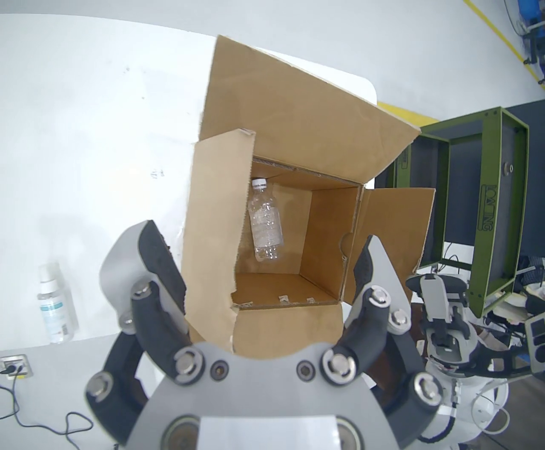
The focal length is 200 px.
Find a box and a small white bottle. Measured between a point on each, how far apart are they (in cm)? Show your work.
Box: pixel (275, 122), depth ≈ 24.7 cm
Small white bottle: pixel (267, 238), depth ≈ 42.7 cm
Offset across the image ≈ 15.3 cm
Depth offset = 42.7 - 24.7 = 18.0 cm
Straight-line distance = √(offset across the image² + depth offset²) = √(15.3² + 18.0²) = 23.6 cm
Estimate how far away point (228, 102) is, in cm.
21.5
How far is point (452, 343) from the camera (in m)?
0.214
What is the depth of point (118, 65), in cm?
34.0
